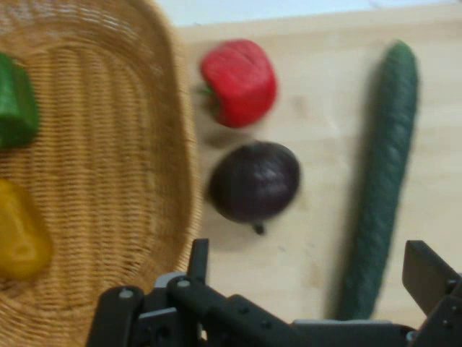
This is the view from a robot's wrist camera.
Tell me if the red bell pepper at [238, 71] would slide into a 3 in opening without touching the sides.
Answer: Yes.
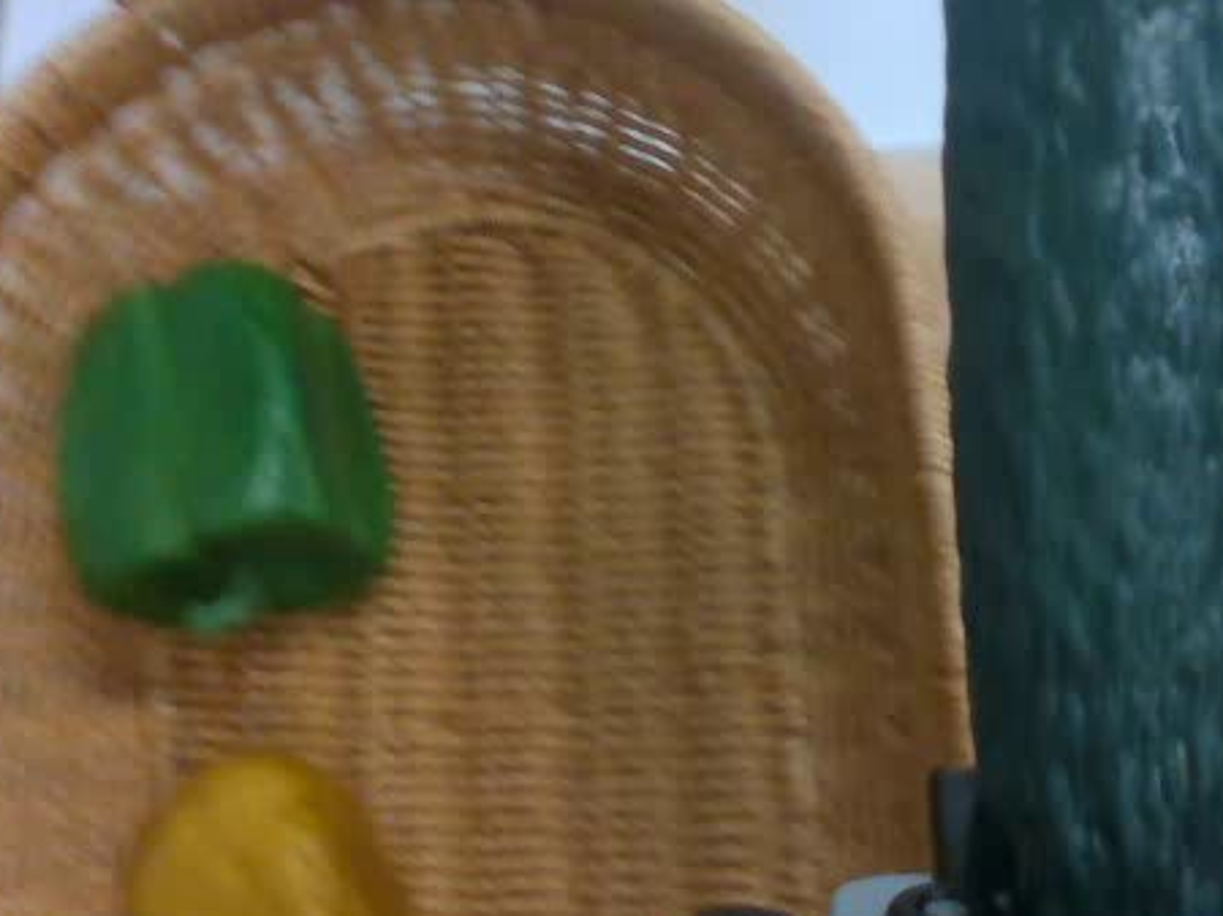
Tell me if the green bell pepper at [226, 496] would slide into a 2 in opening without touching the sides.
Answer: No.
